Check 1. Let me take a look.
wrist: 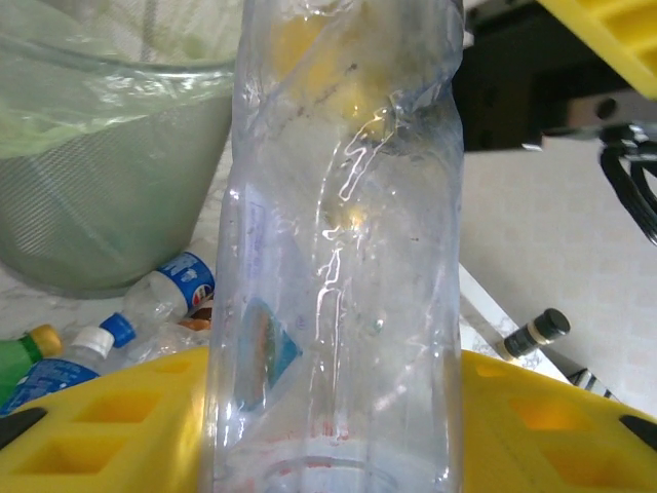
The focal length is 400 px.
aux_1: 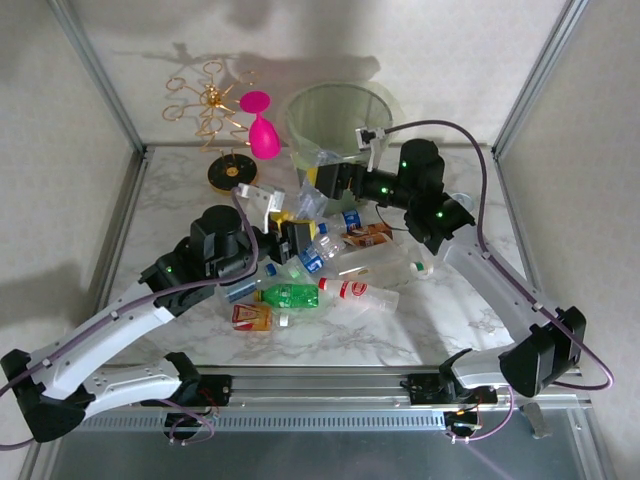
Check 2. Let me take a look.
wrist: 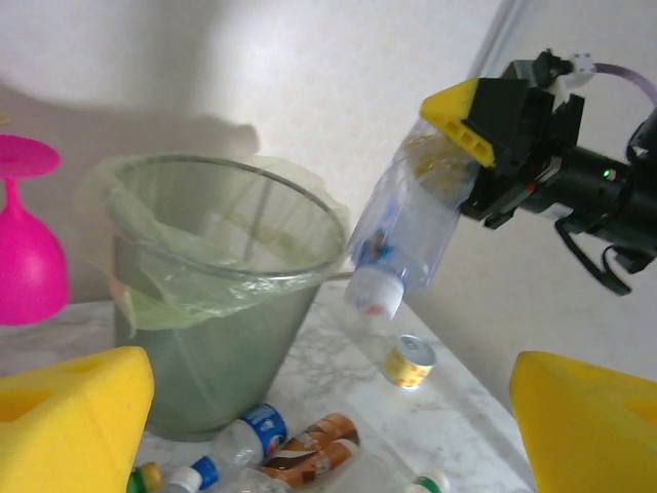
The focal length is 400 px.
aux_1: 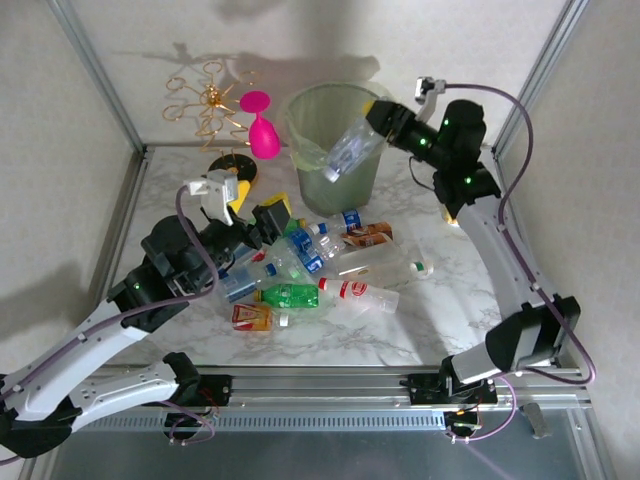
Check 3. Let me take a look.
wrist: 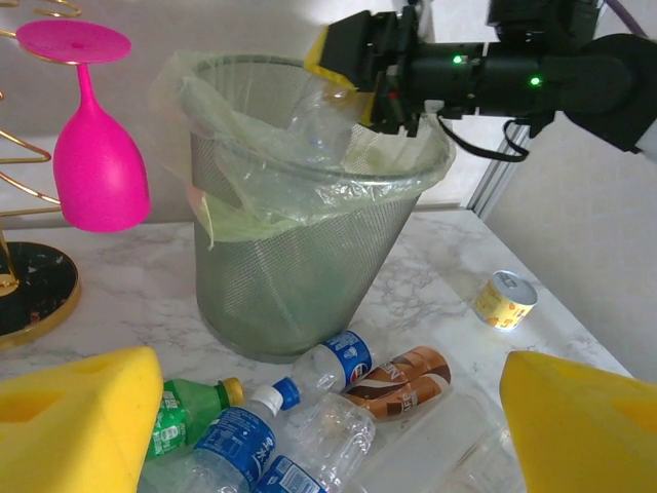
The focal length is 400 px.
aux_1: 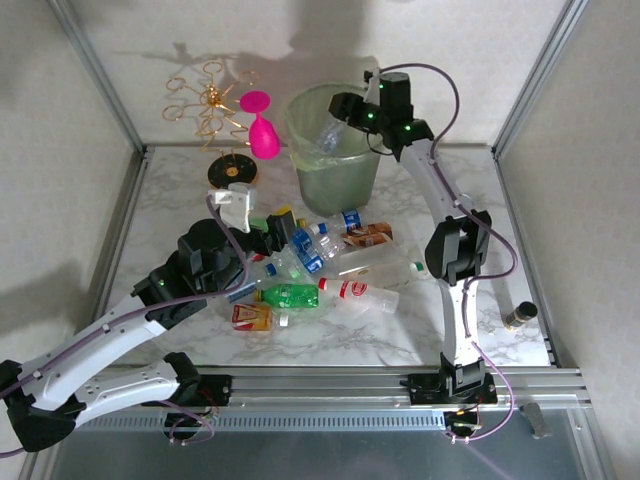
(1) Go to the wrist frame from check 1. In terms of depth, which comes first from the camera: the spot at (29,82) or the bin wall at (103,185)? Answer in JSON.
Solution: {"answer": "spot at (29,82)"}
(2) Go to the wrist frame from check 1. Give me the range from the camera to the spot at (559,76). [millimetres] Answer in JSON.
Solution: {"answer_mm": 130}
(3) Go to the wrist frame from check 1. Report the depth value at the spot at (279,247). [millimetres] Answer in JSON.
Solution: {"answer_mm": 68}
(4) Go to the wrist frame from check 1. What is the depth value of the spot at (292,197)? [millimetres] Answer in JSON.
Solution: {"answer_mm": 69}
